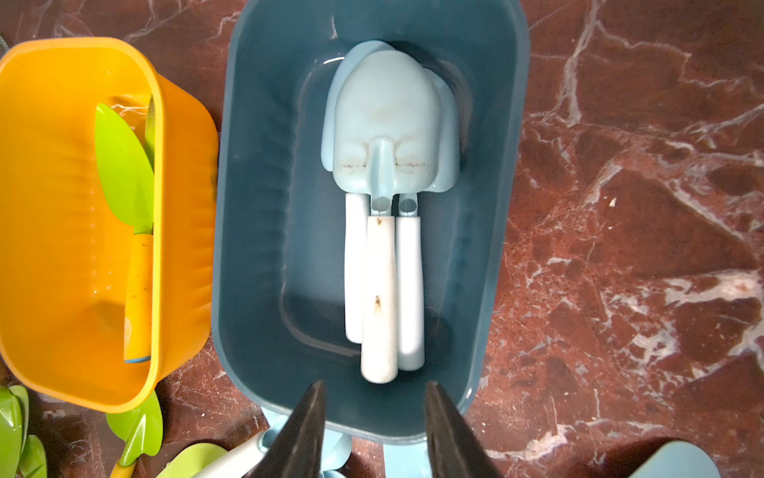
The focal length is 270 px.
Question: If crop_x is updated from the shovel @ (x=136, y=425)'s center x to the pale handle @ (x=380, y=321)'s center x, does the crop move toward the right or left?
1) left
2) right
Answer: 2

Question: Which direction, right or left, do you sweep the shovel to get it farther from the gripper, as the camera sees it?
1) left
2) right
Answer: 1

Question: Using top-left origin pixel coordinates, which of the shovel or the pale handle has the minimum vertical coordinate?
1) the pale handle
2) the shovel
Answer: 1

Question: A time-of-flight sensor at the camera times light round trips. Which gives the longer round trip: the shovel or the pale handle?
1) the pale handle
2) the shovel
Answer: 2

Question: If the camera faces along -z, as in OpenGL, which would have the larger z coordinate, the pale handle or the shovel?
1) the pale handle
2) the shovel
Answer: 1

